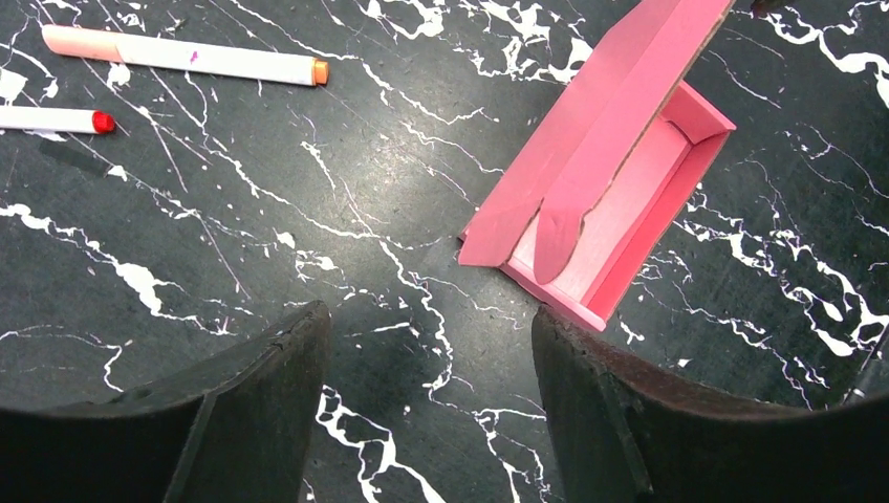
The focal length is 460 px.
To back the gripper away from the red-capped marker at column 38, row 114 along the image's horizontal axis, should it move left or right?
right
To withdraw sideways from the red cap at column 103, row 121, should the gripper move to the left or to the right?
right
